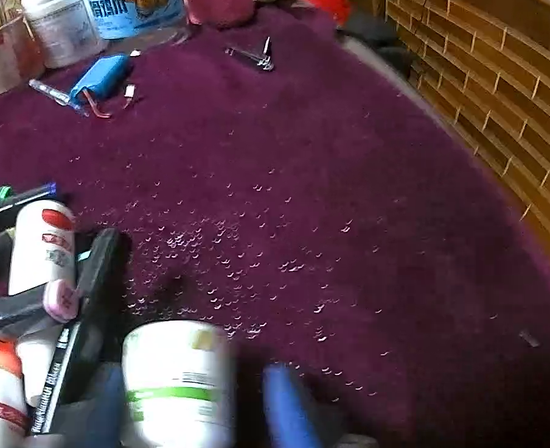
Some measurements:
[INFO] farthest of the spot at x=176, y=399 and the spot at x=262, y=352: the spot at x=262, y=352
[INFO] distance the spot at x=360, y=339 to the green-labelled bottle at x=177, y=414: 0.079m
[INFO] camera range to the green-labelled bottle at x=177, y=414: 0.092m
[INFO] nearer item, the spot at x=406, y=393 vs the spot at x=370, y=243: the spot at x=406, y=393
